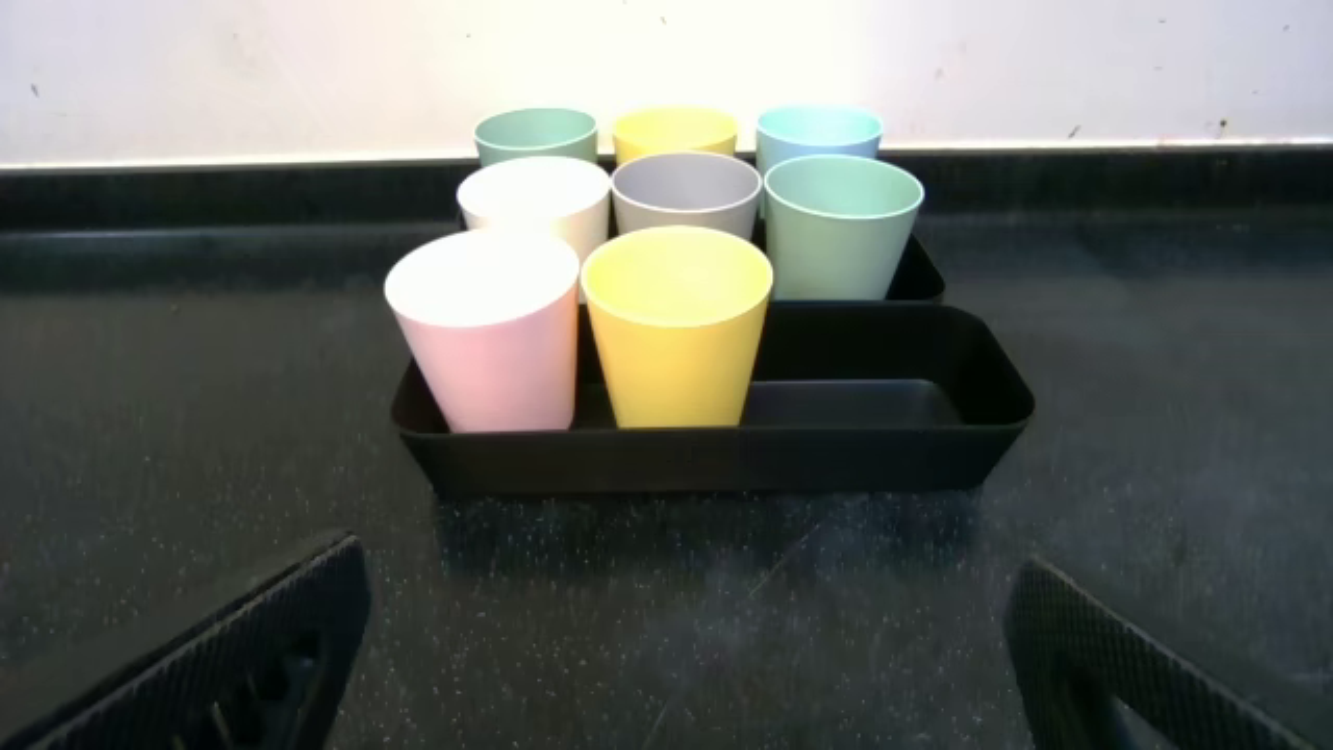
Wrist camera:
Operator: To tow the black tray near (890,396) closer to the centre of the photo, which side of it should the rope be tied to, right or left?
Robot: Left
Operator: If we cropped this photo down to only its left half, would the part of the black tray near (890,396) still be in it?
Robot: No
